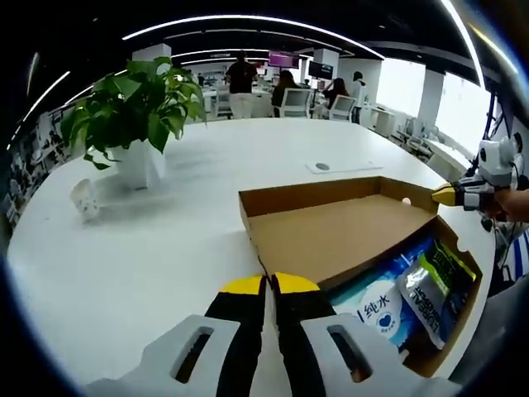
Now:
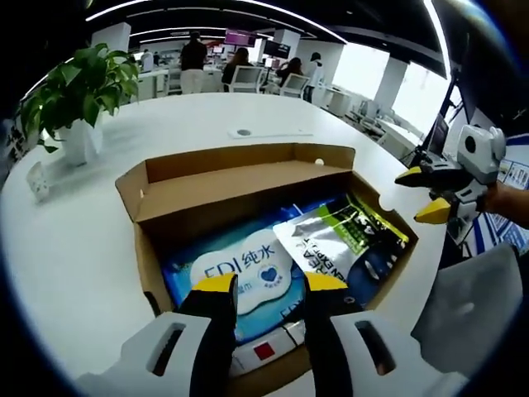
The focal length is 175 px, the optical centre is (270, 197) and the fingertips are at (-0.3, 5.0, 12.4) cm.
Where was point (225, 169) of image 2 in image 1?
[321, 206]
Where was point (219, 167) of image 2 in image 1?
[316, 203]
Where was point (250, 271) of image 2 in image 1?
[371, 320]
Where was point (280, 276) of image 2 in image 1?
[393, 321]
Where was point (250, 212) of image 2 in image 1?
[368, 263]
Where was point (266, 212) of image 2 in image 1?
[379, 263]
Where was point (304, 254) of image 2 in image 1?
[416, 301]
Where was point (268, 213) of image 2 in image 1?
[380, 264]
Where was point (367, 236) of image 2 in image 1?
[450, 277]
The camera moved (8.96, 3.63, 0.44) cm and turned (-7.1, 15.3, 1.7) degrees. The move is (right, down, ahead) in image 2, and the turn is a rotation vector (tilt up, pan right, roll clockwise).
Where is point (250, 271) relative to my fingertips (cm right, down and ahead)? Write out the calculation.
Match in image 1: (371, 320)
Lens distortion: too large to triangulate
Estimated depth ≈ 16.0 cm
Right of the camera ≈ -1.9 cm
Down from the camera ≈ 7.3 cm
From the fingertips = (right, down, depth) - fingertips = (-1.9, 7.3, 16.0) - (-0.3, 5.0, 12.4) = (-1.6, 2.3, 3.6) cm
Would the fingertips close on that exact spot? no
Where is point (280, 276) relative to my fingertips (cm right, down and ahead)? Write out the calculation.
Match in image 1: (393, 321)
Lens distortion: too large to triangulate
Estimated depth ≈ 16.0 cm
Right of the camera ≈ 1.0 cm
Down from the camera ≈ 7.8 cm
From the fingertips = (right, down, depth) - fingertips = (1.0, 7.8, 16.0) - (-0.3, 5.0, 12.4) = (1.3, 2.8, 3.6) cm
Would the fingertips close on that exact spot? no
